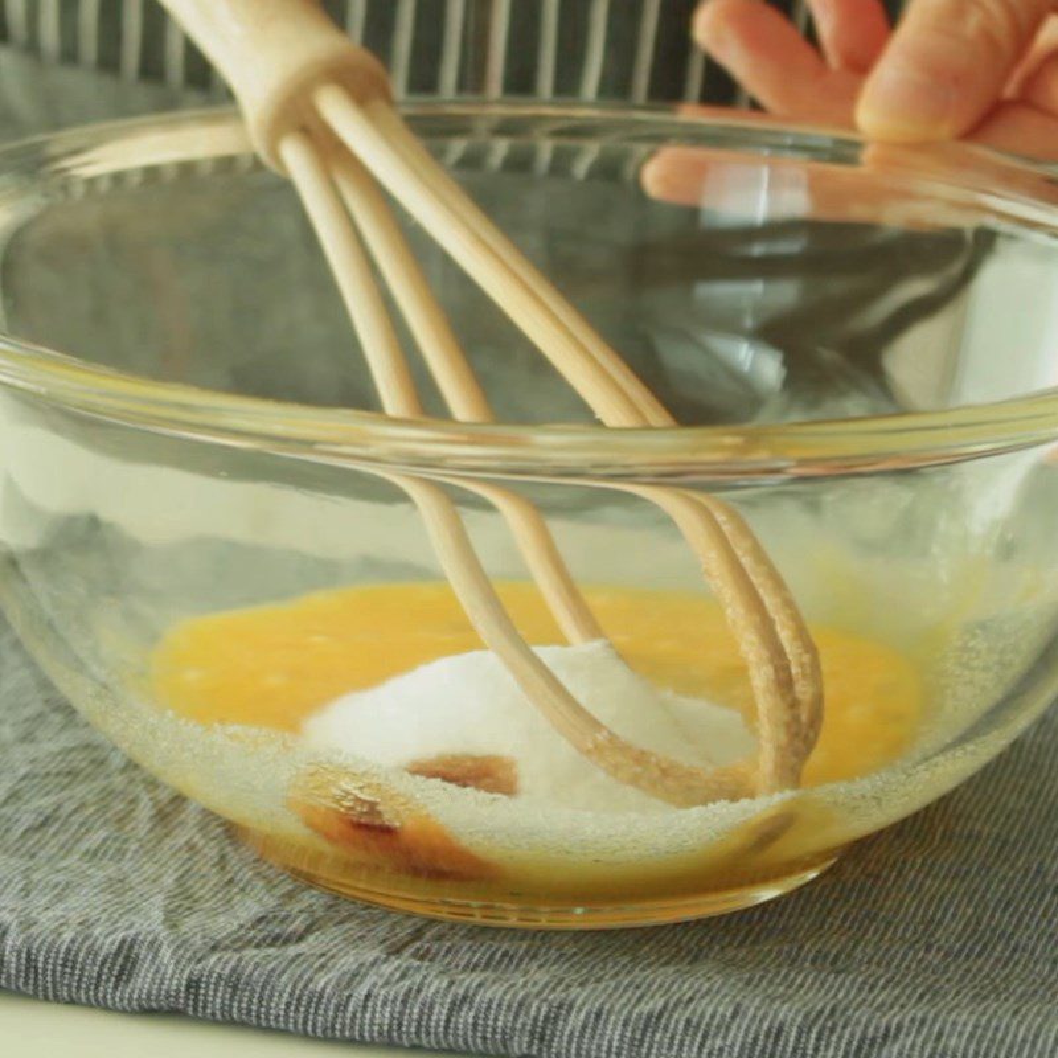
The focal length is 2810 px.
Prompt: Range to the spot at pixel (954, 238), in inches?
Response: It's roughly 27.0 in from the lens.

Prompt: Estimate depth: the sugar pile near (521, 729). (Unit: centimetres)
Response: About 51.7 cm.

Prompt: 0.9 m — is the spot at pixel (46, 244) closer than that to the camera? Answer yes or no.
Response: yes

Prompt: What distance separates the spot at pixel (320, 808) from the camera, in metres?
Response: 0.514 m.

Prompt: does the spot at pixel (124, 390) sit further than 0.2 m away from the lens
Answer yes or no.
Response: yes

